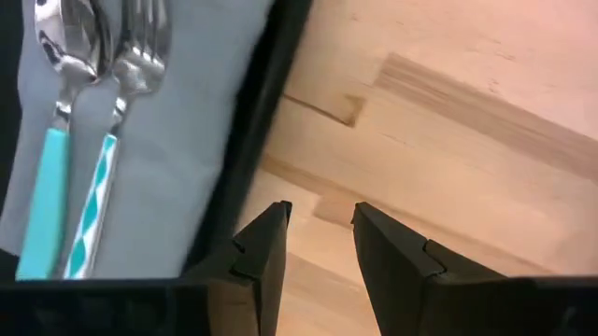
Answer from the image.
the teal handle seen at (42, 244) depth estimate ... 201 mm
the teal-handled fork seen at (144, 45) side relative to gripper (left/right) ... Left
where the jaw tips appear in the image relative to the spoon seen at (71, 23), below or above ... Below
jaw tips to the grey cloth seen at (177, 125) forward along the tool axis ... 76 mm
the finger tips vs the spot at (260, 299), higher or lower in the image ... Higher
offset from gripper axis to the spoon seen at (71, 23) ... 131 mm left / 72 mm up
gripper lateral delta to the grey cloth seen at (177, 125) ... 80 mm left
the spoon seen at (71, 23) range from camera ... 160 mm
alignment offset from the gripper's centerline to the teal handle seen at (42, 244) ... 182 mm left / 62 mm down
